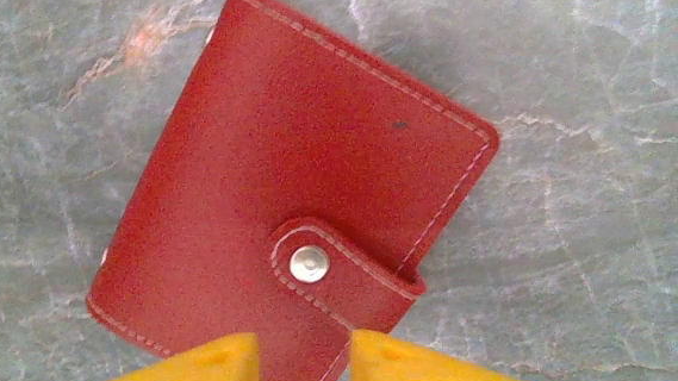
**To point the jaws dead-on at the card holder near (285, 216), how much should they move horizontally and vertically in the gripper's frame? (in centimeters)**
0.5 cm to the left and 1.1 cm up

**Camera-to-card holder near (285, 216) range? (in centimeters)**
12.0 cm

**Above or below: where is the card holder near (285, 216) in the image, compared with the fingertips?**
above

